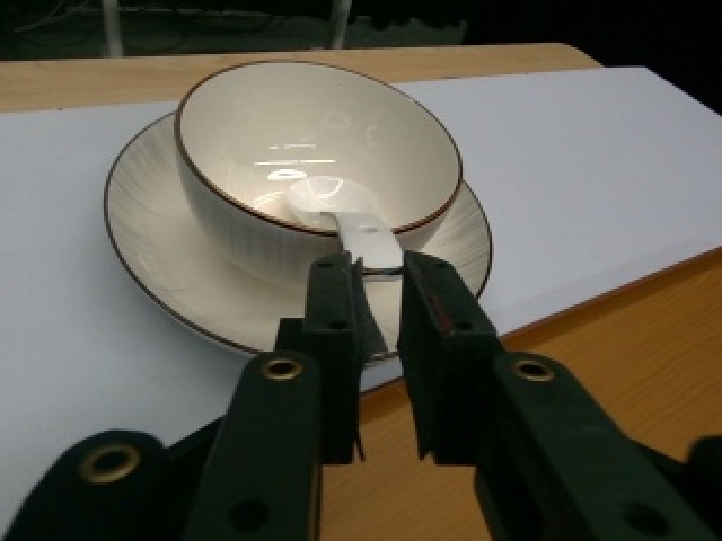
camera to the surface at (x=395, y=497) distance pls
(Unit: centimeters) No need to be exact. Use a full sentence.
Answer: Relative to the camera, the surface at (x=395, y=497) sits at a depth of 17 cm.
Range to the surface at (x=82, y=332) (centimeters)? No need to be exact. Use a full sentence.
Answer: The surface at (x=82, y=332) has a depth from the camera of 18 cm.
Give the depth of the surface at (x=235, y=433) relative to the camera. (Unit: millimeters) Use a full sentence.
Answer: The surface at (x=235, y=433) sits 55 mm from the camera.
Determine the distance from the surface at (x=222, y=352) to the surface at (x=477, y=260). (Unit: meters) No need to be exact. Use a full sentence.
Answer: The surface at (x=477, y=260) lies at a distance from the surface at (x=222, y=352) of about 0.12 m.
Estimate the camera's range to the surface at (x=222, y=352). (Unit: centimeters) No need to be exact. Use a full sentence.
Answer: From the lens, the surface at (x=222, y=352) is about 19 cm away.
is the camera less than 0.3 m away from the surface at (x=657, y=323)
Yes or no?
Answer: Yes.
